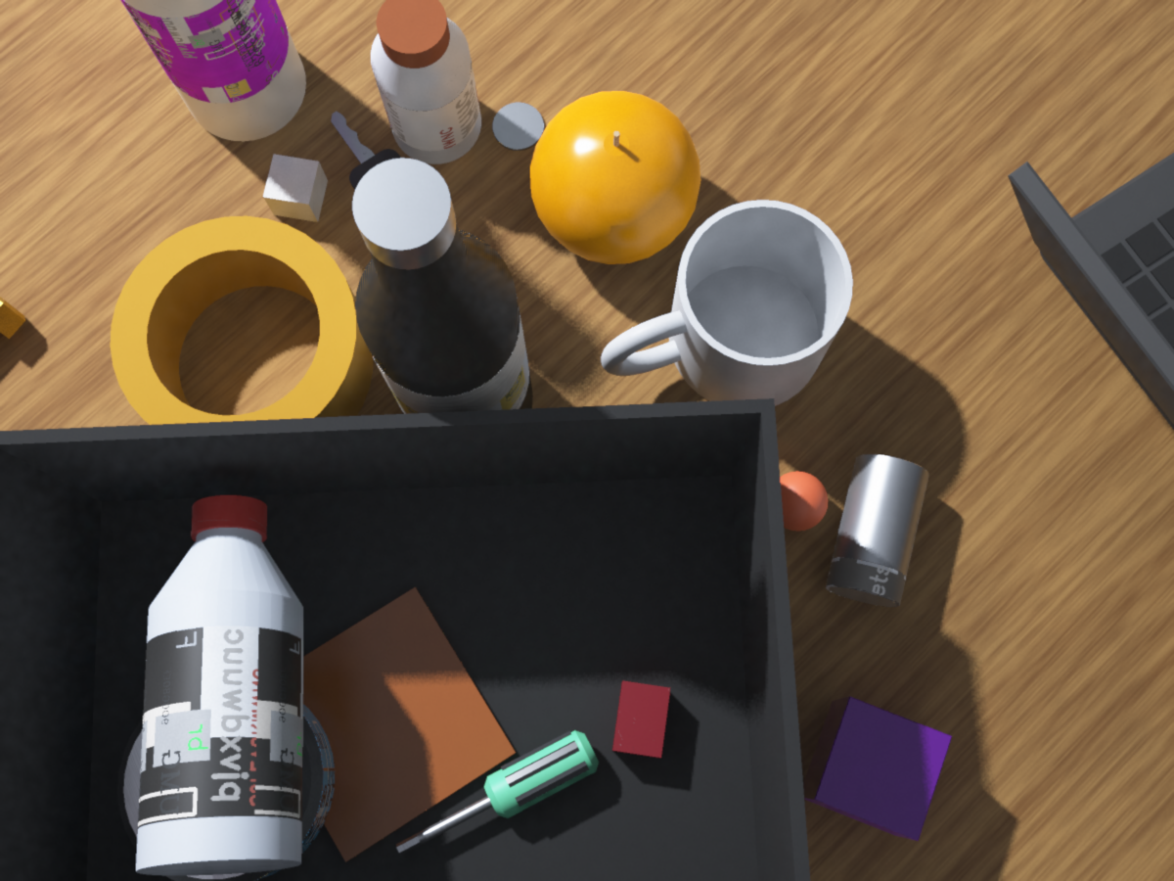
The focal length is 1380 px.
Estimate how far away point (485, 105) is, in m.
0.680
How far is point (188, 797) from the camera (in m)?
0.499
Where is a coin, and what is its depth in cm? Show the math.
Position in the image: (518, 126)
Edge pixels: (518, 102), (518, 150)
Apparent span = 150 - 102 = 48 px
Actual span ~ 2.5 cm
Depth = focal length * actual span / apparent span = 1380 * 2.5 / 48 = 71.9 cm
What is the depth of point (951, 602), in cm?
62.3
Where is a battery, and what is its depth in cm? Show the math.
Position in the image: (878, 530)
Edge pixels: (861, 601), (893, 457)
Apparent span = sqrt((893 - 861)**2 + (601 - 457)**2) = 148 px
Actual span ~ 6.4 cm
Depth = focal length * actual span / apparent span = 1380 * 6.4 / 148 = 59.7 cm
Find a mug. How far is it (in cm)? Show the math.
Position in the image: (747, 305)
Edge pixels: (689, 386), (819, 219)
Apparent span = sqrt((819 - 689)**2 + (386 - 219)**2) = 212 px
Actual span ~ 9.8 cm
Depth = focal length * actual span / apparent span = 1380 * 9.8 / 212 = 63.8 cm
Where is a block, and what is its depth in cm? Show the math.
Position in the image: (641, 718)
Edge pixels: (636, 754), (646, 684)
Apparent span = sqrt((646 - 636)**2 + (754 - 684)**2) = 71 px
Actual span ~ 3.0 cm
Depth = focal length * actual span / apparent span = 1380 * 3.0 / 71 = 58.3 cm
